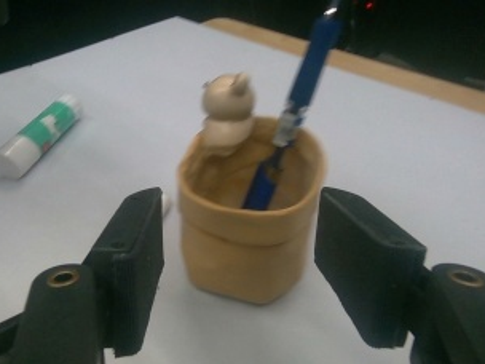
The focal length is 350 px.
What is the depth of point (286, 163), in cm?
18.6
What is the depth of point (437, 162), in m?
0.279
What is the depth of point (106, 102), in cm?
36.2
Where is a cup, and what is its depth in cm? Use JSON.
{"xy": [246, 248], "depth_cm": 15.3}
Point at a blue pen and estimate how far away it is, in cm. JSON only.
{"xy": [326, 26], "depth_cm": 15.2}
